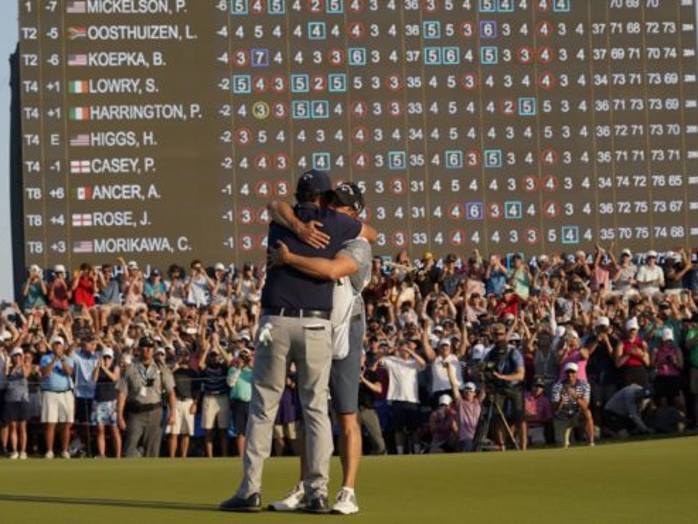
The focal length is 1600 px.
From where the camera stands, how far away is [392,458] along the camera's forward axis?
1758cm

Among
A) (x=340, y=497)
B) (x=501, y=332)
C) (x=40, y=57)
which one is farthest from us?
(x=40, y=57)

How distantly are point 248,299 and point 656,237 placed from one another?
893 centimetres

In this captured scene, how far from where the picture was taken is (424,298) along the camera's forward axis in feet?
95.5

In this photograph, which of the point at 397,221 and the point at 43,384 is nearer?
the point at 43,384

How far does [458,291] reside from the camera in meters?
29.6

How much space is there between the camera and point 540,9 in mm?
32891

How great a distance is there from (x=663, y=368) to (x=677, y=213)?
9.08 m

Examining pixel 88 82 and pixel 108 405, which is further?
pixel 88 82

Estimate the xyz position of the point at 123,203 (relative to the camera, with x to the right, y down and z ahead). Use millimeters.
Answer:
(-4488, -1171, 31936)

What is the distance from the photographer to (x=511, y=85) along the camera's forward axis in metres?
32.8

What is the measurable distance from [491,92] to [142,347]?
39.1ft

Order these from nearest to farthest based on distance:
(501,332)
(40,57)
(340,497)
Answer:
(340,497), (501,332), (40,57)

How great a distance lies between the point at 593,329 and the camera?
25.2 meters

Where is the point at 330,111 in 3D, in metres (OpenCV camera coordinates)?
(-0.37, -3.05, 32.41)

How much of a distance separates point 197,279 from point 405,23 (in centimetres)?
685

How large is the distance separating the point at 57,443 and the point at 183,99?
9.45 meters

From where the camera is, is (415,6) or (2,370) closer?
(2,370)

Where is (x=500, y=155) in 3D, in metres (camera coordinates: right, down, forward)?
(3.10, -2.18, 32.76)

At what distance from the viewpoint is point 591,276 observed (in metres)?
30.3

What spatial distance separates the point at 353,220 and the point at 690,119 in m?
23.7

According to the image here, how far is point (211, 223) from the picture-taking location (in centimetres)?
3205

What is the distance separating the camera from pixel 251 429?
34.3 feet
